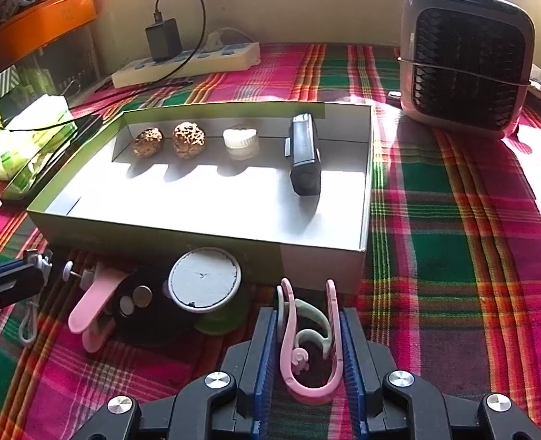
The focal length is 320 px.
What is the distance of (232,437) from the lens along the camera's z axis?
0.064 metres

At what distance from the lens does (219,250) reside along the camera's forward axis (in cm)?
15.1

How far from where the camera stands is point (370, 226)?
0.626 feet

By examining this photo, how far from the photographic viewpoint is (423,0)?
19.5 centimetres

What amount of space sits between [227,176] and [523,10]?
28.3cm

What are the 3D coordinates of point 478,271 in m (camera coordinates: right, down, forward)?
(0.117, 0.029, 0.155)

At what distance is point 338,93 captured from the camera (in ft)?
1.076

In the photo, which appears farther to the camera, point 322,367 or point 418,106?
point 418,106

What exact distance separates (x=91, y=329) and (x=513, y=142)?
37.3cm

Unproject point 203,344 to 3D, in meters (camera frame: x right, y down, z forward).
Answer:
(-0.035, 0.061, 0.151)

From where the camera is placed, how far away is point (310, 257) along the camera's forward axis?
0.143 m

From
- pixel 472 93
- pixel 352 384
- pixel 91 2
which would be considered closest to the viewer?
pixel 352 384

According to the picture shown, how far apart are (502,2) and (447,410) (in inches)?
11.10

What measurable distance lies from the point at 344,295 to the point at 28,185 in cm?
40.3

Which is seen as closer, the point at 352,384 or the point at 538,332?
the point at 352,384

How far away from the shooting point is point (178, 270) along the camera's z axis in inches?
5.71

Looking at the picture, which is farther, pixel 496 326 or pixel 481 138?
pixel 481 138

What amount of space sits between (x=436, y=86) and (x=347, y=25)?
1.069 feet

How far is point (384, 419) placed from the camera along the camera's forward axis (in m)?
0.064

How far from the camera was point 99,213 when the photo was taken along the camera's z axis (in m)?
0.237

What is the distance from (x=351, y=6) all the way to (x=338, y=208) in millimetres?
438

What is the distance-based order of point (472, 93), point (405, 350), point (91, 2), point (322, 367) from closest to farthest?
point (322, 367) → point (405, 350) → point (472, 93) → point (91, 2)

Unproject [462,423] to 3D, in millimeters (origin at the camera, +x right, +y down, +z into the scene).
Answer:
(45, 49, 56)
